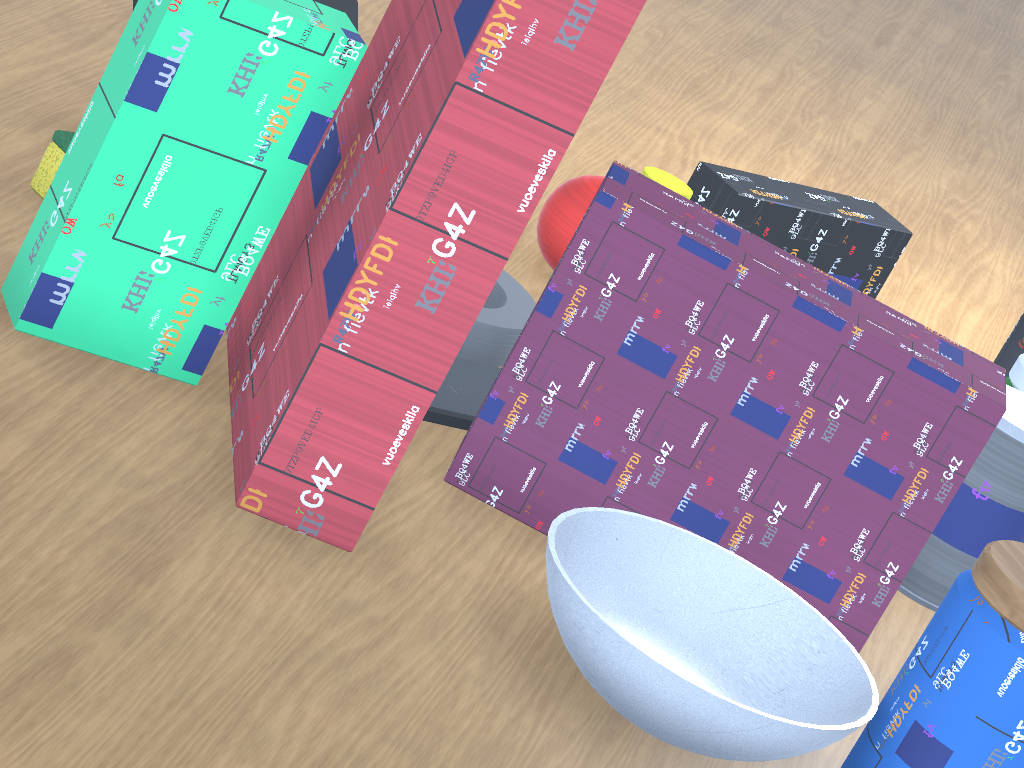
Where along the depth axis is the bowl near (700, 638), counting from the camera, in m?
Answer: 1.47 metres, roughly.
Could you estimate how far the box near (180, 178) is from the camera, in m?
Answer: Maybe 1.43 metres.
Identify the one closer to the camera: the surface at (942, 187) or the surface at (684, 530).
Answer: It's the surface at (684, 530).
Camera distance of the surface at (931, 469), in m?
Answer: Its depth is about 1.49 metres.
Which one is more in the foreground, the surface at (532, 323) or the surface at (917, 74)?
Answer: The surface at (532, 323), by the look of it.
